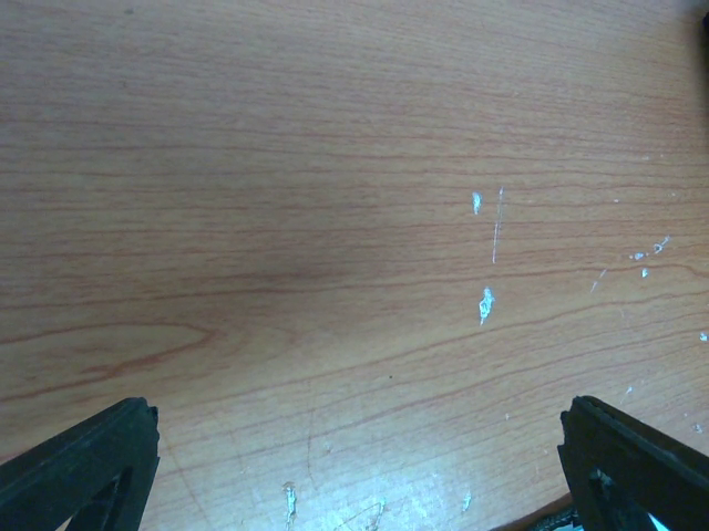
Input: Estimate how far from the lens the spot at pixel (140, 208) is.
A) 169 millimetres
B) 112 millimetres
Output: B
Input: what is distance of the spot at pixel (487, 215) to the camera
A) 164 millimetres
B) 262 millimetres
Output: A
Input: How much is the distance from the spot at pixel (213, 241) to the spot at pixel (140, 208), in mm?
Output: 20 millimetres
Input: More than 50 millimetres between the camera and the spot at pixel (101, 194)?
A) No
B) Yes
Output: B
